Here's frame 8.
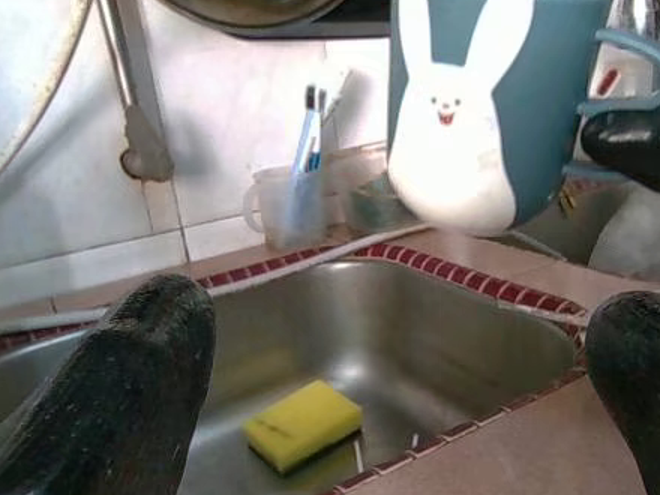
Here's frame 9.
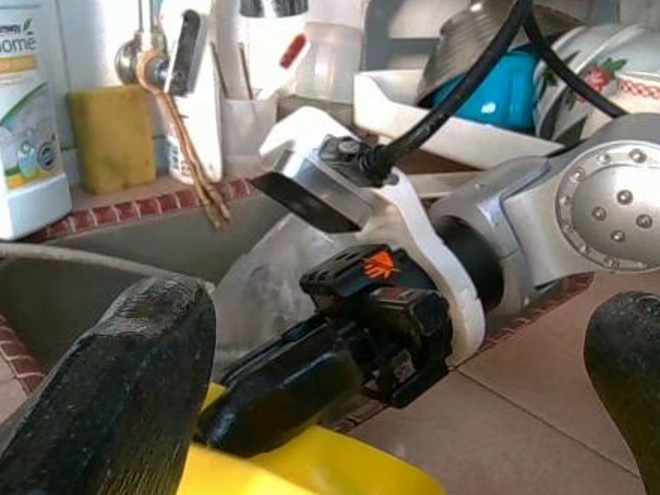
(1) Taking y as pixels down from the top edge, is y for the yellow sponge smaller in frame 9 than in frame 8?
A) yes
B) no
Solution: A) yes
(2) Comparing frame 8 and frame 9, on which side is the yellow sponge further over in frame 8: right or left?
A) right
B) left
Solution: A) right
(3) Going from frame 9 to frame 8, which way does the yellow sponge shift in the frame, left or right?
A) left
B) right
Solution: B) right
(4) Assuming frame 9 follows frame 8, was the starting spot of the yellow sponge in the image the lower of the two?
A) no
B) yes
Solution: B) yes
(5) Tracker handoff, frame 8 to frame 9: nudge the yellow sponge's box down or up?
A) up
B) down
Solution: A) up
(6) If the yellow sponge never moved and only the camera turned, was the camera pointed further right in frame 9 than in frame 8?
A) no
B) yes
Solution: B) yes
